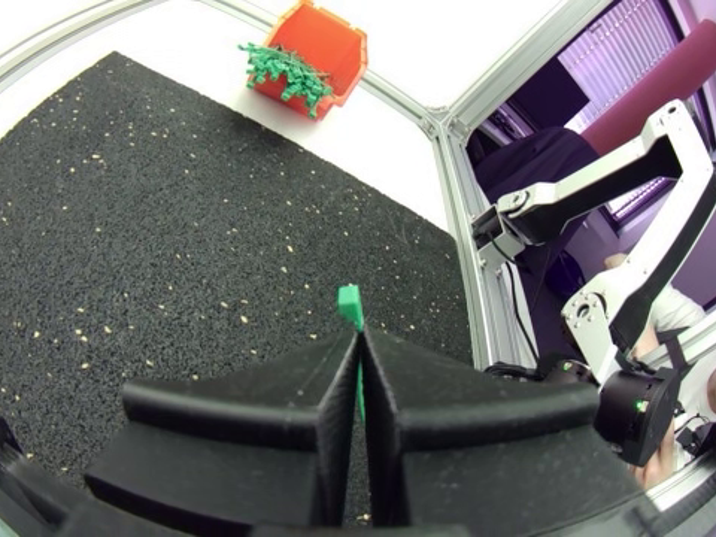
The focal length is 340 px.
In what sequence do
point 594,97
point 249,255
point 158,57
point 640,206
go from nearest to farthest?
point 249,255, point 158,57, point 594,97, point 640,206

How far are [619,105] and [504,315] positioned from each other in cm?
231.4

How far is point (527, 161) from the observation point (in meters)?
0.950

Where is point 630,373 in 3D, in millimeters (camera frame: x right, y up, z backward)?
(218, -90, -198)

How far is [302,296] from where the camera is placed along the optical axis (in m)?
0.304

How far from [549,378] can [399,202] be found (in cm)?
34.6

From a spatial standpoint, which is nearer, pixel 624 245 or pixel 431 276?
pixel 431 276

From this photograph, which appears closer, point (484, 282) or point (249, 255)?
point (249, 255)

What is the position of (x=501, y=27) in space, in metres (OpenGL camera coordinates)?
(0.321, 0.524, -0.556)

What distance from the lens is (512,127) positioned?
1592 millimetres

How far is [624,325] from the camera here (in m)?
0.213

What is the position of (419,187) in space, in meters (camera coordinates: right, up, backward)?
(0.109, 0.142, -0.576)

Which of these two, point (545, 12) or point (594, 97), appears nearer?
point (545, 12)

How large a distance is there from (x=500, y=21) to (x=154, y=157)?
2.371 feet

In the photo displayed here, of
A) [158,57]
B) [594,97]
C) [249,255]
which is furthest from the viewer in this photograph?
[594,97]

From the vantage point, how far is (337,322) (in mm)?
312

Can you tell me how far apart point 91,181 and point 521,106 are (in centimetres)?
204.1

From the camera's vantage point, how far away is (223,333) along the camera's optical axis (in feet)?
0.795

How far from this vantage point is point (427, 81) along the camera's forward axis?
69.1 centimetres

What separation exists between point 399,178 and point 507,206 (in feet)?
0.614

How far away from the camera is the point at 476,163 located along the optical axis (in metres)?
1.106

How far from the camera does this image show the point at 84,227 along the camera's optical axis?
0.202 m

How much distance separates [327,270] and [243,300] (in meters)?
0.098
